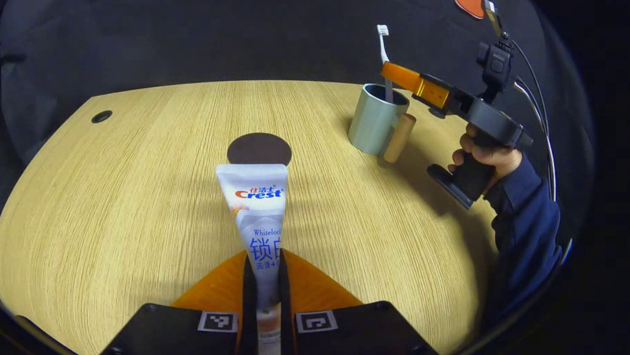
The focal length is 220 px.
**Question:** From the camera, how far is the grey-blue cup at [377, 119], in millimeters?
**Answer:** about 331 mm

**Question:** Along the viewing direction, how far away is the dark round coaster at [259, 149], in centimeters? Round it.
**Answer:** about 34 cm

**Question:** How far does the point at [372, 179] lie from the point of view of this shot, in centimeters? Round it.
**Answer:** about 34 cm

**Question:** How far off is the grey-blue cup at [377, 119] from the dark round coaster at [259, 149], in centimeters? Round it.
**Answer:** about 20 cm

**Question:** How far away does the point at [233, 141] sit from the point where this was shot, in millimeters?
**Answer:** about 341 mm

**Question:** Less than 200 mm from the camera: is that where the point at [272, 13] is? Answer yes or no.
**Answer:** no

